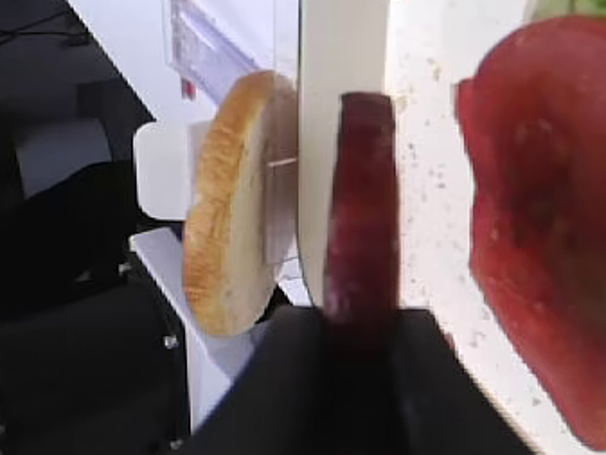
- Work out how far the tomato slice located at (597,169) is from pixel (187,416). Give it in centimeters. Reply in plain English.
- roughly 37.9 centimeters
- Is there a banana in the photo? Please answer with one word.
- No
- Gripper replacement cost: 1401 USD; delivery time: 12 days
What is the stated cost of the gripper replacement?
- The stated cost of the gripper replacement is 1401 USD.
- How much distance separates the camera from pixel (500,89)? Give it in centimeters. Reply in plain English.
- Close to 15.5 centimeters.
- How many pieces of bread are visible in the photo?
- One piece
- What's the camera's distance to the tomato slice located at (597,169)? Give it in centimeters. Reply in plain English.
- Depth: 13.7 centimeters.
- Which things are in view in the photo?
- Bread, red food-like items, something green, white surfaces, black equipment and a dark gripper are in view.
